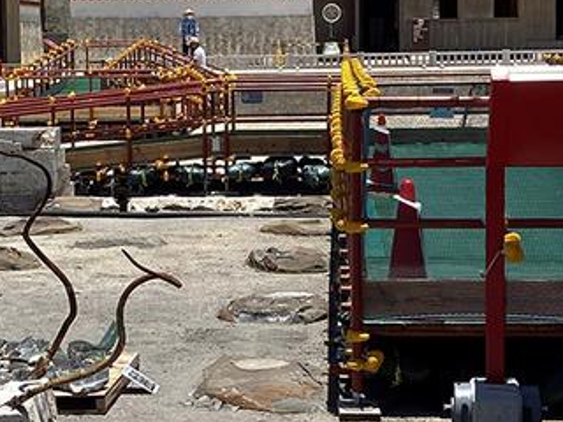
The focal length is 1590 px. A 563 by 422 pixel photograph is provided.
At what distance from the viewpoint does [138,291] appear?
1275cm

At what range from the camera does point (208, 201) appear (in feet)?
64.8

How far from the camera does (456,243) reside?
395 inches

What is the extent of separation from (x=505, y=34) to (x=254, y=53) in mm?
6718

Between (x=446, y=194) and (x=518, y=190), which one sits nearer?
(x=518, y=190)

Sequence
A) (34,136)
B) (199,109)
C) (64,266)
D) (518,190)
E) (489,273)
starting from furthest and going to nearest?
(199,109), (34,136), (64,266), (518,190), (489,273)

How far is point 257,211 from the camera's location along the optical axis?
60.8 ft

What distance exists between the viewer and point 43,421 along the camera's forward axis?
311 inches

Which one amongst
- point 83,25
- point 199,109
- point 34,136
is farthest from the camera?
point 83,25

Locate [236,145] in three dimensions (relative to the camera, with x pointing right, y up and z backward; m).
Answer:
(-0.59, 0.86, -20.78)

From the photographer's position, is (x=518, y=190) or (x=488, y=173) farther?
(x=518, y=190)

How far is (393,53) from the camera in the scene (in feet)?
119

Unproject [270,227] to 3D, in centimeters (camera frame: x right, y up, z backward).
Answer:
(-12, -18, -1680)

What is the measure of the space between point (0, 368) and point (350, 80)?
8.84 feet

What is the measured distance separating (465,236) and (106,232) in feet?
23.8

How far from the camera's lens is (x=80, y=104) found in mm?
20605

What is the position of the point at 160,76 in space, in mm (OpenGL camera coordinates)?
(-1764, 1968, -23224)

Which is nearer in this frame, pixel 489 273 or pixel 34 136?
pixel 489 273

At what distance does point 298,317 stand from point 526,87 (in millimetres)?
4023

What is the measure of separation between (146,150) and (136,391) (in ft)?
37.1

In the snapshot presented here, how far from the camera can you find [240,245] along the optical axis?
51.6 feet

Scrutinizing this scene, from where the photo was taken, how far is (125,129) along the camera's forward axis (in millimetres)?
20692

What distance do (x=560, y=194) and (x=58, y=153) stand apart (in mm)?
10106
